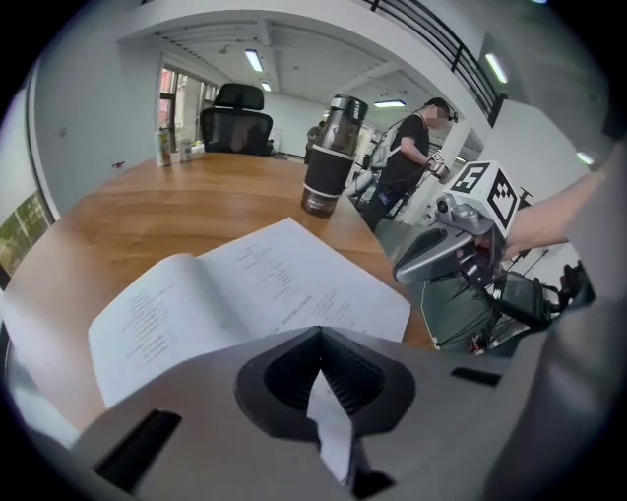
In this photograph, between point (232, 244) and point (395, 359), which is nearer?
point (395, 359)

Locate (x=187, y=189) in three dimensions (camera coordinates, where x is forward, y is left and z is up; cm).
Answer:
(30.5, 32.7, 15.8)

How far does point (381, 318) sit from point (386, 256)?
0.16m

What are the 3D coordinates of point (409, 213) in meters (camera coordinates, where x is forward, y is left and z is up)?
(2.708, -1.997, 0.786)

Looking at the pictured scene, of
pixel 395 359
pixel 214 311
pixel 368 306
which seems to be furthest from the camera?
pixel 368 306

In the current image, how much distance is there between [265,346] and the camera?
7.0 centimetres

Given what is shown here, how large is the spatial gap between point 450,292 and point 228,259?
7.794 feet

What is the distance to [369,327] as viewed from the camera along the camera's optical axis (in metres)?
0.16

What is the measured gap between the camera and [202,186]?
1.087 feet

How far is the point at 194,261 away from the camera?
168mm

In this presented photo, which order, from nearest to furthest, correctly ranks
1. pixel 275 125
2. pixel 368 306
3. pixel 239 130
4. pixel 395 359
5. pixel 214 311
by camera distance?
1. pixel 395 359
2. pixel 214 311
3. pixel 368 306
4. pixel 239 130
5. pixel 275 125

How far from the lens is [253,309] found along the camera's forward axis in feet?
0.48

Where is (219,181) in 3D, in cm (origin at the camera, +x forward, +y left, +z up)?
(37.3, 27.3, 20.1)

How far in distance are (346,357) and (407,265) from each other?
143 mm

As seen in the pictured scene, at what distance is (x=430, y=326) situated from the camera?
41.66 inches

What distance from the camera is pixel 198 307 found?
0.13 m

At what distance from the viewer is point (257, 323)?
13.7cm

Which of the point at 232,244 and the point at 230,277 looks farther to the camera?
the point at 232,244

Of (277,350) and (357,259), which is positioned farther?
(357,259)

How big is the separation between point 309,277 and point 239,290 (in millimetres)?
89

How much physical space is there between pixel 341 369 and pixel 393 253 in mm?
2052

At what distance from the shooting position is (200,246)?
19.4 cm

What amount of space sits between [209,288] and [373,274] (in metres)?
0.24
